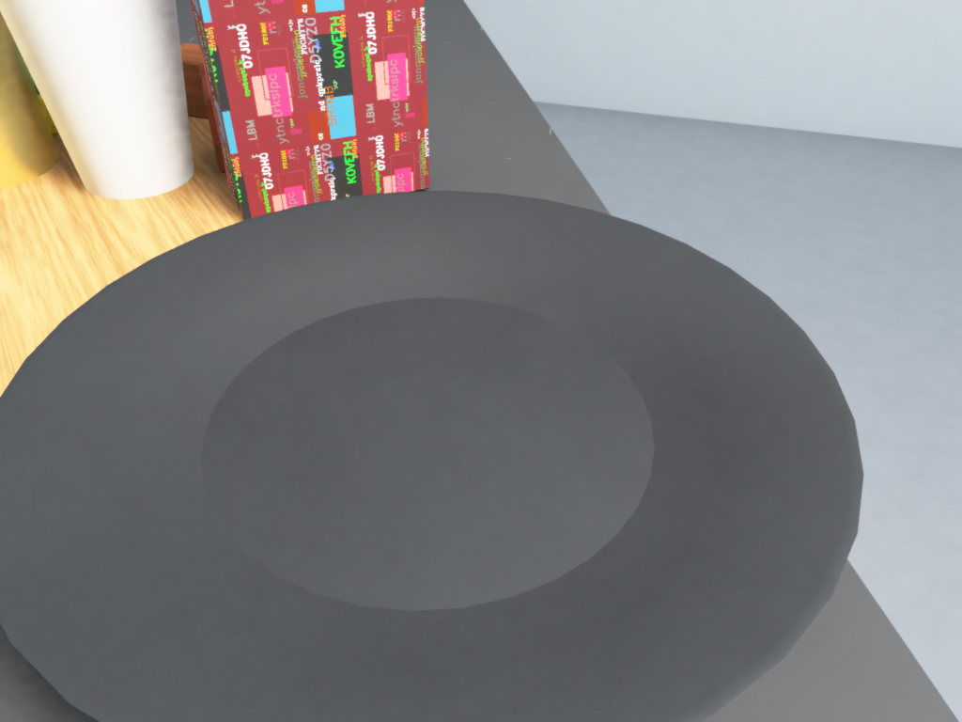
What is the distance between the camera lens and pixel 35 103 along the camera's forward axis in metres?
0.379

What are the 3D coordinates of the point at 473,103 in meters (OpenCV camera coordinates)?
(-0.005, -0.167, 0.485)

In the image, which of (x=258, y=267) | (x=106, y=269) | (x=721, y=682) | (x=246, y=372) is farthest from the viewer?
(x=106, y=269)

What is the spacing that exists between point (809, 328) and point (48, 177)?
1808 millimetres

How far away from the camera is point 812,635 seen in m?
0.184

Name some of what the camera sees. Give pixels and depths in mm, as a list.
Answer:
- plate [422,474]: 218 mm

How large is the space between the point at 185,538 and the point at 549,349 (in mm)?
134

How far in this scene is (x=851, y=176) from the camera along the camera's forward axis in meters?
2.592

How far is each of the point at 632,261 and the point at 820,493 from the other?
124mm

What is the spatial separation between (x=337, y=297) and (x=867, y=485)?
4.709ft

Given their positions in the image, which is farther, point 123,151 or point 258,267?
point 123,151

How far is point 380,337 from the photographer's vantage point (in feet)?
0.889

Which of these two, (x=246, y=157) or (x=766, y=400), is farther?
(x=246, y=157)

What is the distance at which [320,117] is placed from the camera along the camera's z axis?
1.099ft

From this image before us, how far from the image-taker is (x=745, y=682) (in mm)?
146

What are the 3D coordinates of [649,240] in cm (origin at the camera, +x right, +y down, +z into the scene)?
(6.5, -4.7, 29.0)

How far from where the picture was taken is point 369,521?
20.4 cm

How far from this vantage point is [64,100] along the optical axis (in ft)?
1.089
